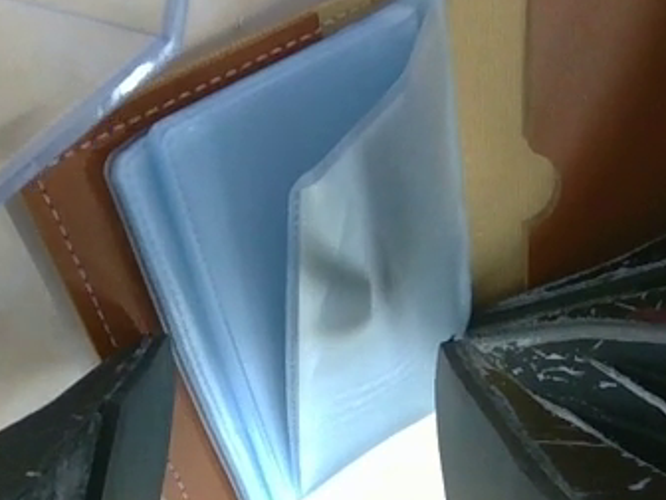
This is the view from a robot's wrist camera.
lens-to-point at (367, 90) distance: 15.1 centimeters.
the point at (619, 296) depth estimate: 17.6 centimeters.
viewer distance to the point at (211, 298): 14.8 centimeters.
camera depth of the point at (413, 38): 15.3 centimeters.
direct distance the point at (211, 298)–the point at (207, 50): 4.2 centimeters.
depth at the point at (256, 485): 17.4 centimeters.
lens-to-point at (466, 300) distance: 19.3 centimeters.
est. distance the point at (619, 296) to the point at (256, 485): 8.3 centimeters.
